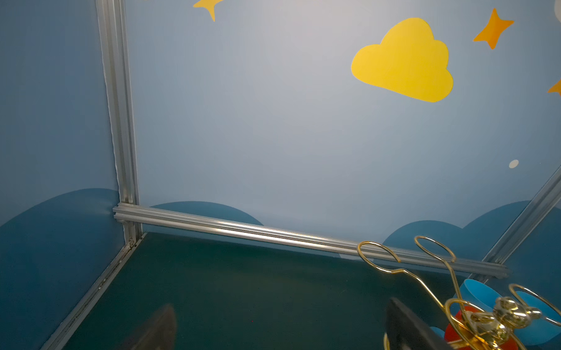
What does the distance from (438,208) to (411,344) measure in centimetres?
73.8

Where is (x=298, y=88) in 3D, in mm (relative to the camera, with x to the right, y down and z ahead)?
(40, -178, 482)

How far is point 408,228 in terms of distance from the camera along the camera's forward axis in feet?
2.202

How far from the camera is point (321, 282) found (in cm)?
56.8

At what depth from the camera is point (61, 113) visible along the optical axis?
14.28 inches

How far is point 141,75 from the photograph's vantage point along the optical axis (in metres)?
0.449

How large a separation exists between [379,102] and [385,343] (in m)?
0.510

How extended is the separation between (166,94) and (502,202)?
992 mm

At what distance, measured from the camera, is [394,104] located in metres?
0.516

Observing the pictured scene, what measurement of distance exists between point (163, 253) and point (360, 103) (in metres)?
0.605

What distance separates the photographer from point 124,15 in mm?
413

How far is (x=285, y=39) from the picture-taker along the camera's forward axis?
446 millimetres

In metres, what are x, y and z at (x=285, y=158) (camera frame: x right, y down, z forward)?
(0.013, -0.037, 0.543)

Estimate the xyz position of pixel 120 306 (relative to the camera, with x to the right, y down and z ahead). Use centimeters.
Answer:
(-32.3, 24.6, 39.7)

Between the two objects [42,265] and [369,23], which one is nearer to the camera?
[42,265]

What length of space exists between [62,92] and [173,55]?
0.195 metres

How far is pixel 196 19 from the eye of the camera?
424 mm

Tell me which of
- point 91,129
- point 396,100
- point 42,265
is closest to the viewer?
point 42,265

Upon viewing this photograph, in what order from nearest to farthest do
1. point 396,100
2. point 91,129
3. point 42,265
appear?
point 42,265 → point 91,129 → point 396,100

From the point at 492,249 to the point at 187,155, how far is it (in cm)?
104.2

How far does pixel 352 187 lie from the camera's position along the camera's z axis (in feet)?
1.953

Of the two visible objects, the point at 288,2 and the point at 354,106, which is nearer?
the point at 288,2

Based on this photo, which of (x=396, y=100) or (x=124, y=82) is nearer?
(x=124, y=82)
